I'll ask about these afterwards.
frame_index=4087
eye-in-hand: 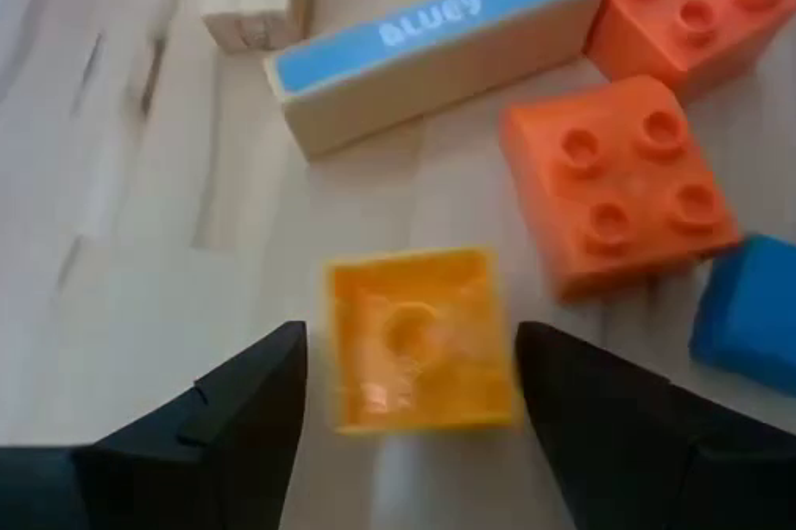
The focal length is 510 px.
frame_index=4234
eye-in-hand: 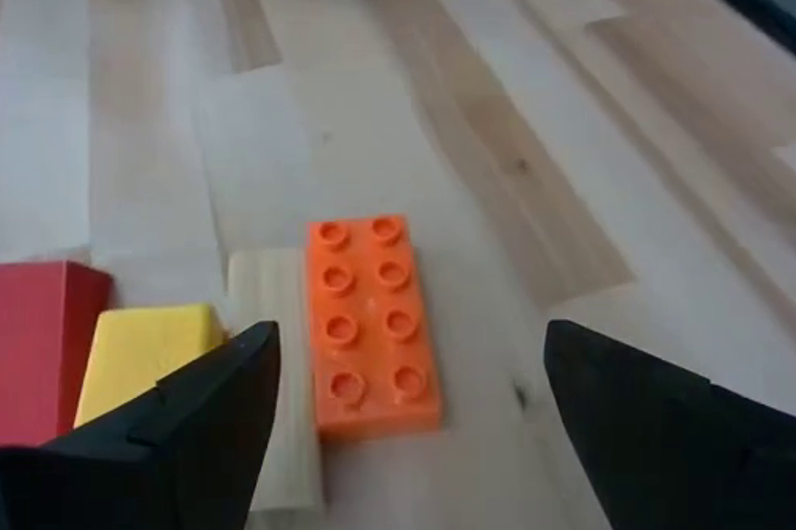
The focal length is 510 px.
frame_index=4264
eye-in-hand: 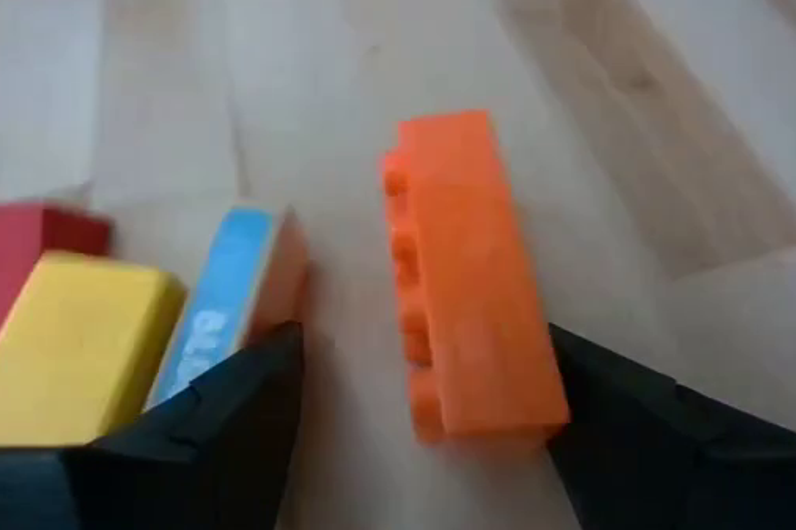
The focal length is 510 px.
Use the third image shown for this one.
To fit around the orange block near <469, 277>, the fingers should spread 1.0 inches.
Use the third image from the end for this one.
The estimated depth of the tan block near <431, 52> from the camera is 4.3 inches.
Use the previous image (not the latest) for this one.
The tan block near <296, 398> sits 5.8 inches from the camera.
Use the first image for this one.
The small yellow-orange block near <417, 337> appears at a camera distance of 3.6 inches.
